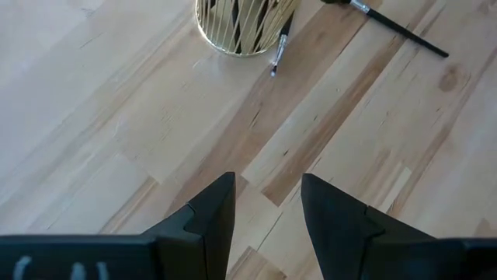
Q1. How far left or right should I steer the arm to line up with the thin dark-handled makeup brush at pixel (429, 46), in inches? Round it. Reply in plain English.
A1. The side offset from the fingertips to the thin dark-handled makeup brush at pixel (429, 46) works out to 7 inches to the right.

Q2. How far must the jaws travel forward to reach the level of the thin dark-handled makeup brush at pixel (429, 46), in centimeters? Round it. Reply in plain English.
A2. The along-axis distance from the fingertips to the thin dark-handled makeup brush at pixel (429, 46) works out to 18 centimeters.

